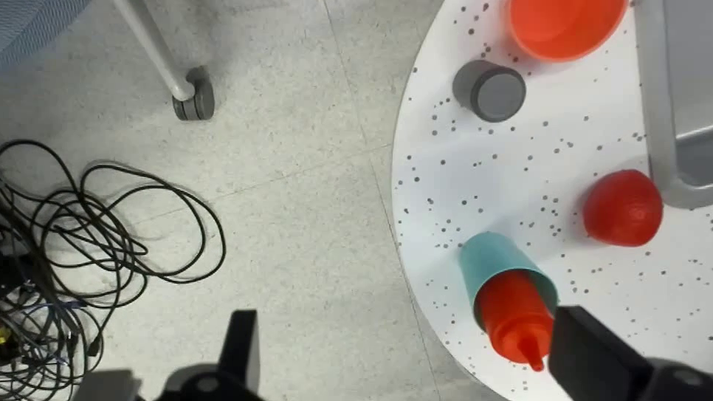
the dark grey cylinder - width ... 1.0 inches.
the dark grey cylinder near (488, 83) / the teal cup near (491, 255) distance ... 4.1 inches.
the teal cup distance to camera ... 13.0 inches.
